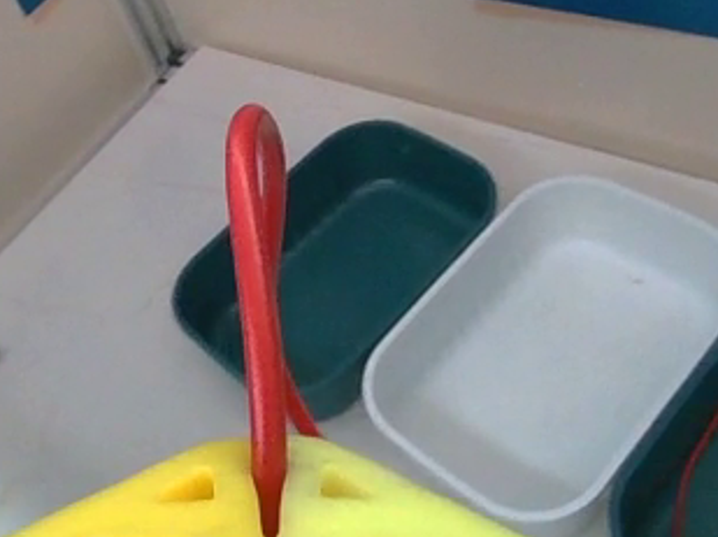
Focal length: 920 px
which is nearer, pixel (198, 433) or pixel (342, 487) pixel (342, 487)
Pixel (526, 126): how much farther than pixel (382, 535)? approximately 73.5 centimetres
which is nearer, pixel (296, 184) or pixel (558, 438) pixel (558, 438)
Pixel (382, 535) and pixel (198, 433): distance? approximately 62.5 centimetres
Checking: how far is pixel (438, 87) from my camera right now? approximately 83.1 centimetres
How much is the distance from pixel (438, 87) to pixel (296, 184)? approximately 18.1 centimetres
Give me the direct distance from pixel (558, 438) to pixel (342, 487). approximately 56.2 centimetres
